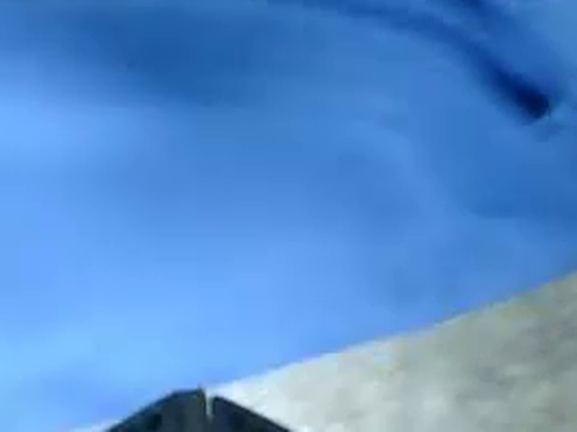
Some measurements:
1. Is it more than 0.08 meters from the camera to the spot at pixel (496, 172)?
Yes.
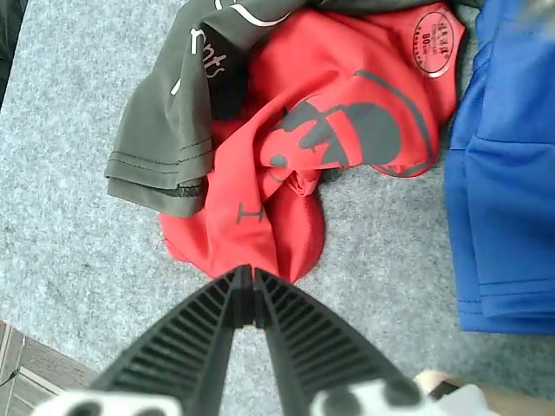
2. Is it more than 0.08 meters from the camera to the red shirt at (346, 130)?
Yes.
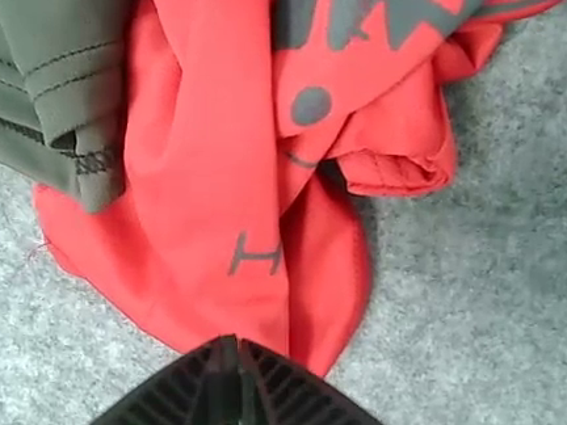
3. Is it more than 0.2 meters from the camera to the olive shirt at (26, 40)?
No.
